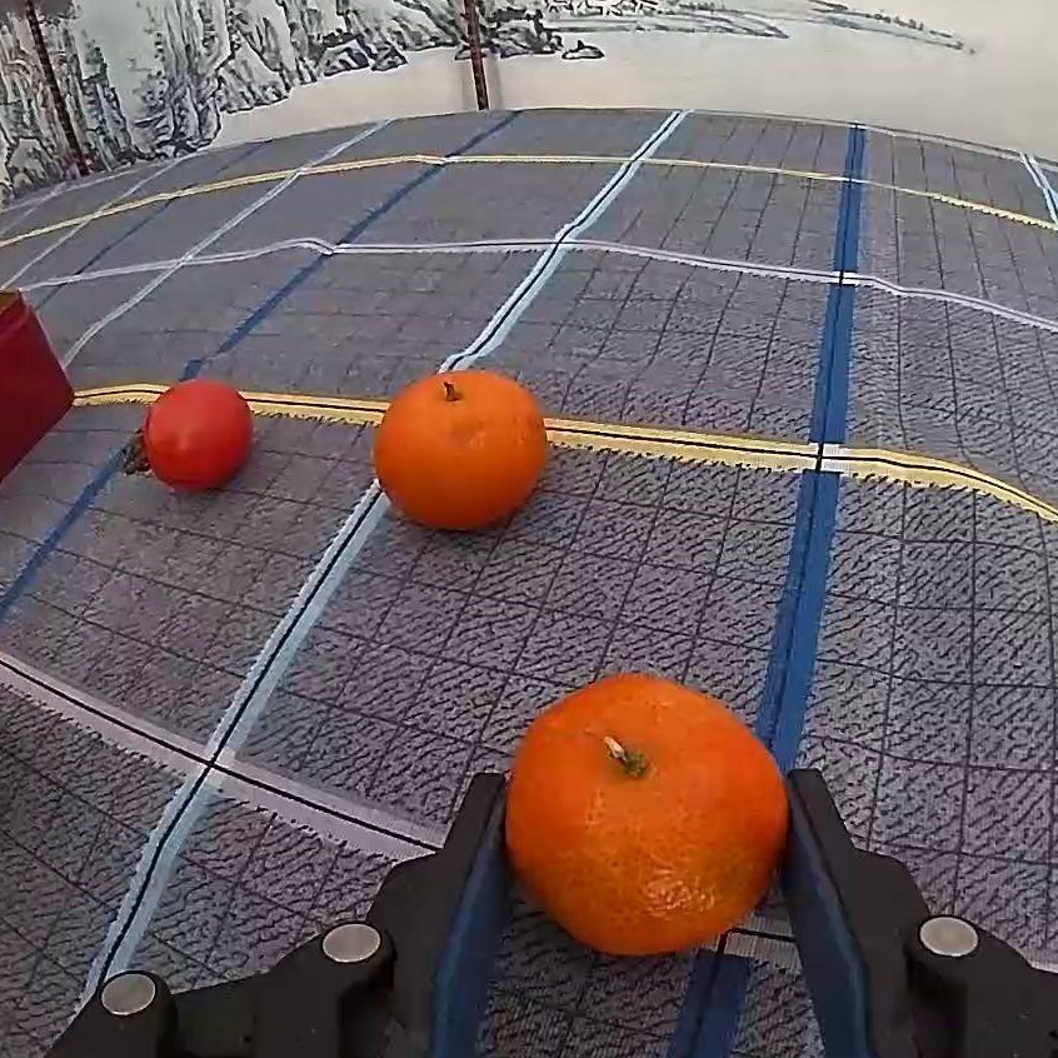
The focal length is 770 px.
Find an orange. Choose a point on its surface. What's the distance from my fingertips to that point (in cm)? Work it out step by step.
Where the fingertips would meet: at (647, 808), depth ≈ 12.9 cm
Orange: at (642, 796), depth ≈ 9.6 cm
Forward = object depth − fingertip depth = 9.6 − 12.9 = -3.3 cm
Right of the fingertips ≈ -0.1 cm
Down from the fingertips ≈ -1.1 cm
Distance = √(forward² + right² + down²) = √((-3.3)² + (-0.1)² + (-1.1)²) = 3.5 cm
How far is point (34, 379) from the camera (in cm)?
21.1
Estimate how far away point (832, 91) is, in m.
0.45
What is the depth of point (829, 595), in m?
0.16
